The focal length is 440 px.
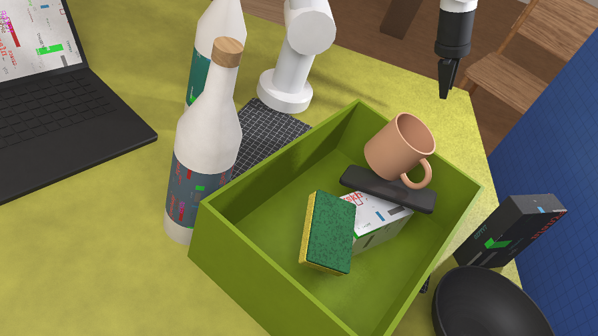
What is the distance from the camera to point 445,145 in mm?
985

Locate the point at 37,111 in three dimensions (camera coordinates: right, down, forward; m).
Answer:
(-0.406, -0.089, 0.685)

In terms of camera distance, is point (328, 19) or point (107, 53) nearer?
point (328, 19)

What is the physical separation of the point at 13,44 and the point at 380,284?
0.685 metres

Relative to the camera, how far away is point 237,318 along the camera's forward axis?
0.565m

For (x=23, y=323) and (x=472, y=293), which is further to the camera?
(x=472, y=293)

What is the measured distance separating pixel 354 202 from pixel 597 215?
0.554 metres

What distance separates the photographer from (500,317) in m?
0.675

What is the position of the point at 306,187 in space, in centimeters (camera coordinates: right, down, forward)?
(1.2, 3.3, 75.8)

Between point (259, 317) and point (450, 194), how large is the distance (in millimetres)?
390

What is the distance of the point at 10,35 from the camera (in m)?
0.695

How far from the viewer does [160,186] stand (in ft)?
2.206

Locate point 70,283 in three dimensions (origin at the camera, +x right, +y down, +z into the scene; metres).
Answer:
(-0.276, 0.139, 0.533)

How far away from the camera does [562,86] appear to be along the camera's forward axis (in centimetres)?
111.3

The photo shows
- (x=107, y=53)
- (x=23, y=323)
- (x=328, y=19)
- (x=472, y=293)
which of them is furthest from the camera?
(x=107, y=53)

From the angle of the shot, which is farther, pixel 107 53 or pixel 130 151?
pixel 107 53

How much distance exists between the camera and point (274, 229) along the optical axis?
0.675m

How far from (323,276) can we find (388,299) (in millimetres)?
102

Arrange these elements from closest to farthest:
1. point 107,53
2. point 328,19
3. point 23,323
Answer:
point 23,323
point 328,19
point 107,53

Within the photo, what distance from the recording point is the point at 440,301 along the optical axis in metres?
0.653

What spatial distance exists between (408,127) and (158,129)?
419 millimetres

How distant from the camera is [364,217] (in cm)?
65.4

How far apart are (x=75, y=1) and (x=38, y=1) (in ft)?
0.793
